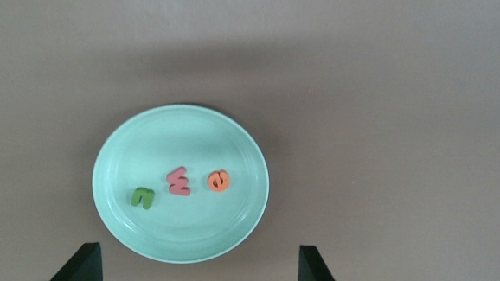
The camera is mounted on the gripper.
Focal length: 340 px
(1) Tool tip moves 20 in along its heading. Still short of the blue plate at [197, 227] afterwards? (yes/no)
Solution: no
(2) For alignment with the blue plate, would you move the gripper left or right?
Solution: Relative to the gripper, the blue plate is on the left.
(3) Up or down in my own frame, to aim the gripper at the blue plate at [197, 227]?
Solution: In the gripper frame, the vertical direction toward the blue plate at [197, 227] is down.
